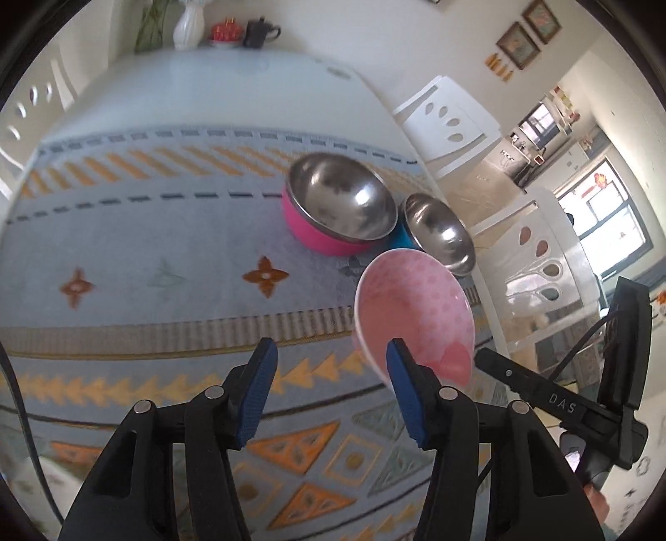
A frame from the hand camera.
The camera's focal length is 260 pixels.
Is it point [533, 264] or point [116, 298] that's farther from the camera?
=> point [533, 264]
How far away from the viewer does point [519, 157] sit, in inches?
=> 122.9 inches
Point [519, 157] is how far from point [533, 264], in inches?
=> 167.3 inches
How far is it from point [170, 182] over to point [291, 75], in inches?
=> 18.2 inches
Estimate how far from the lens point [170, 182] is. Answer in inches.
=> 9.3 inches
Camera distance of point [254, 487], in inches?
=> 5.9 inches
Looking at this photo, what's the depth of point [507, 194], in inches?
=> 136.7 inches
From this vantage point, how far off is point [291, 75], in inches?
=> 18.8 inches
